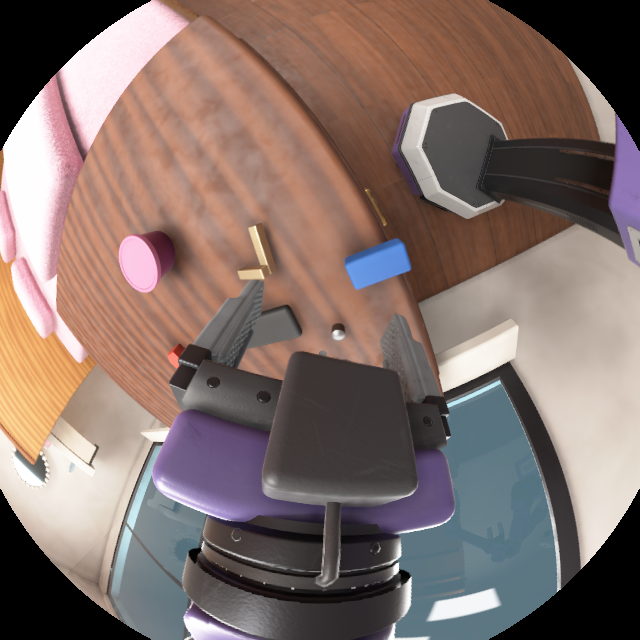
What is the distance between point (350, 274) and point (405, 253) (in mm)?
74

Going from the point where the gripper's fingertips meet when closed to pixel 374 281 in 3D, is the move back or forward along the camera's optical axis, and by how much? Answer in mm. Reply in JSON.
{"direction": "forward", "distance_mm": 109}

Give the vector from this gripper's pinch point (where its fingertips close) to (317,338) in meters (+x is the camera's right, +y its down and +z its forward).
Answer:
(-0.009, 0.036, 0.208)

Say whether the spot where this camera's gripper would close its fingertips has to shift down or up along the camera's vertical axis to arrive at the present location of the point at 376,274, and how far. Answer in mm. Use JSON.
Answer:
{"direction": "up", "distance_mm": 51}

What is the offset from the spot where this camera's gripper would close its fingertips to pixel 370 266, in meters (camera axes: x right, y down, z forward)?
(0.057, -0.060, 0.098)

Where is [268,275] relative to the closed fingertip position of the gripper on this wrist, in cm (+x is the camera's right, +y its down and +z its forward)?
(-7.3, -5.4, 12.1)

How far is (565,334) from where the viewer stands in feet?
1.442

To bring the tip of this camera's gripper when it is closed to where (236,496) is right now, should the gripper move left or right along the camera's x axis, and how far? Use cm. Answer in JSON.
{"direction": "left", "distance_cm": 2.5}

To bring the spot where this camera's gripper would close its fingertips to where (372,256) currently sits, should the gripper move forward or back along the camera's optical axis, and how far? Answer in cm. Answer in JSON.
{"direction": "forward", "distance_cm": 9.1}

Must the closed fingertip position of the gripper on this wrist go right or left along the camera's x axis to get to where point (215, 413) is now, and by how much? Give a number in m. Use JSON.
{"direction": "left", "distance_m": 0.036}

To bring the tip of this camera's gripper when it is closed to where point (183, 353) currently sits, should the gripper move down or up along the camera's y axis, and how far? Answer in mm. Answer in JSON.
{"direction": "down", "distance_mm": 19}

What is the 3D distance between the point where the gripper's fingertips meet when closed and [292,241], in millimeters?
158

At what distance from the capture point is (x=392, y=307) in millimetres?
321

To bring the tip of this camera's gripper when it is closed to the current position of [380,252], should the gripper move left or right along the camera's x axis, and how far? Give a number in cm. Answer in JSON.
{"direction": "right", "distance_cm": 6.8}

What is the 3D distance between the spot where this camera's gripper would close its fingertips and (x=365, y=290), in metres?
0.167

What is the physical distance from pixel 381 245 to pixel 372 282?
0.049 m

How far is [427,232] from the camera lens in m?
0.890

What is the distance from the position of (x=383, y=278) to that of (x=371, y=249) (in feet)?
0.131

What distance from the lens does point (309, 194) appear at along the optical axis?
237 millimetres

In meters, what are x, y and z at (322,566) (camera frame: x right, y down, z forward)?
(0.000, 0.047, 0.022)
